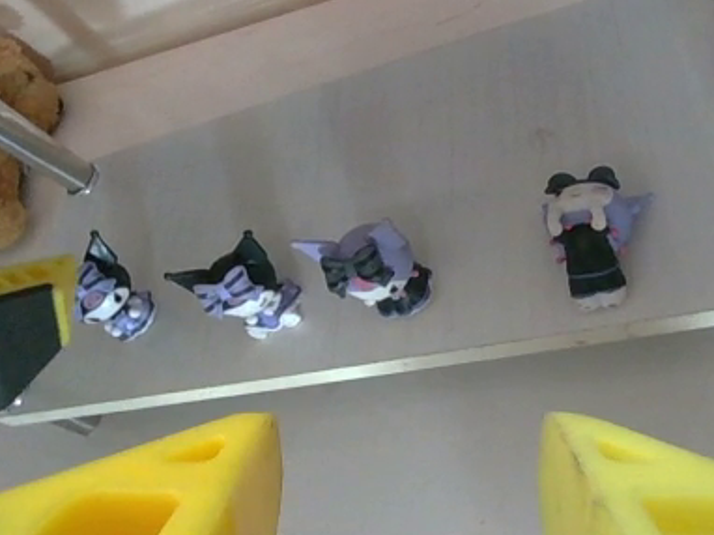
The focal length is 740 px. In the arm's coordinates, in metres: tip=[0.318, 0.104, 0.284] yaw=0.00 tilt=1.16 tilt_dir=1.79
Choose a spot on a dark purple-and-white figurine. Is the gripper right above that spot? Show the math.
Dark purple-and-white figurine: at (369, 266)
Going straight down, the gripper lands: below the image
Gap right in the image ~ -0.093 m
Gap up in the image ~ 0.134 m
Image right, in the arm's axes = (cos(yaw), sin(yaw)) = (cos(0.00), sin(0.00)) = (1.000, 0.000)
Image up, in the arm's axes = (-sin(yaw), cos(yaw)) = (0.000, 1.000)
Move = gap right * image right + gap up * image up = -0.093 * (1.000, 0.000) + 0.134 * (0.000, 1.000) = (-0.093, 0.134) m
Target = tip + move = (0.318, 0.104) + (-0.093, 0.134) = (0.225, 0.238) m
Length of the move = sqrt((-0.093)**2 + 0.134**2) = 0.163 m
Lined up (within 0.02 m)? 0.163 >= 0.02, so no
